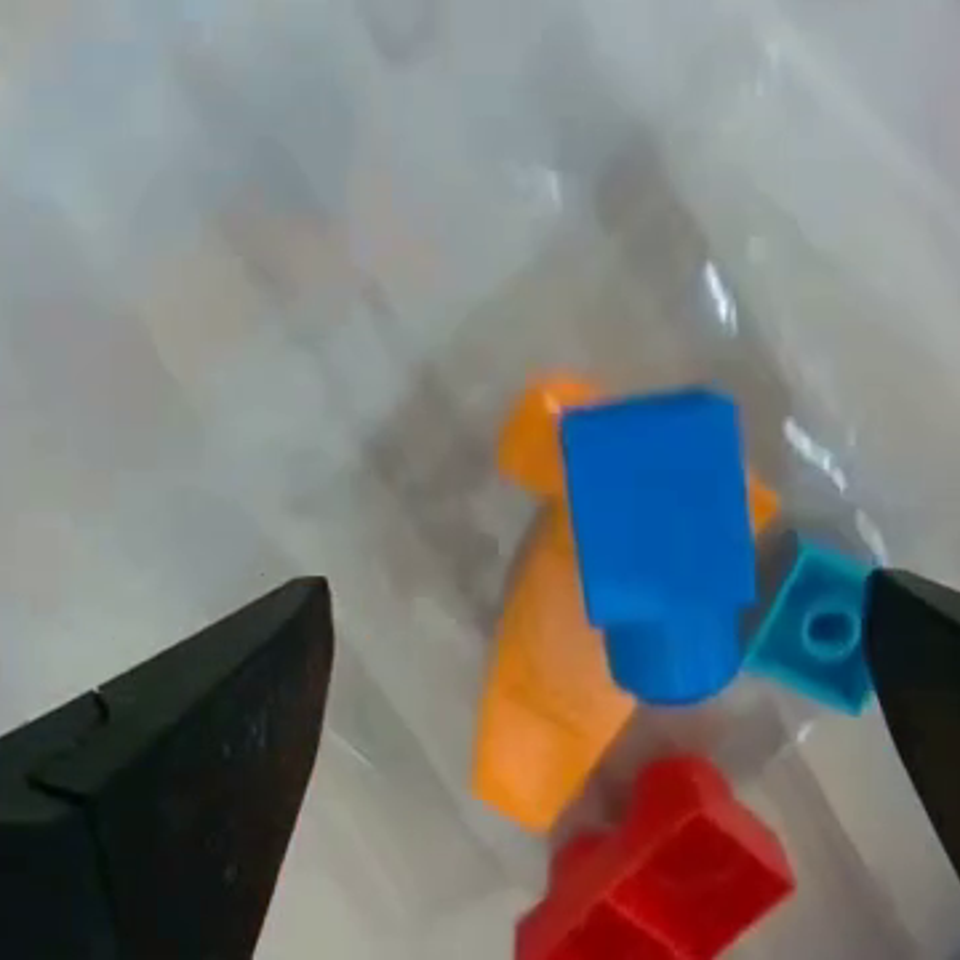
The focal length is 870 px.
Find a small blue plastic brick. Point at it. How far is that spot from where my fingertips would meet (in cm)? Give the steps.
Where the fingertips would meet: at (623, 622), depth ≈ 10.9 cm
Small blue plastic brick: at (657, 494), depth ≈ 15.6 cm
Forward = object depth − fingertip depth = 15.6 − 10.9 = 4.7 cm
Right of the fingertips ≈ 1.1 cm
Down from the fingertips ≈ -1.5 cm
Distance = √(forward² + right² + down²) = √(4.7² + 1.1² + (-1.5)²) = 5.1 cm
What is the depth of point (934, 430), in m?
0.216
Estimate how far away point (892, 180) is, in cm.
20.6
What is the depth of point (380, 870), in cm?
24.3
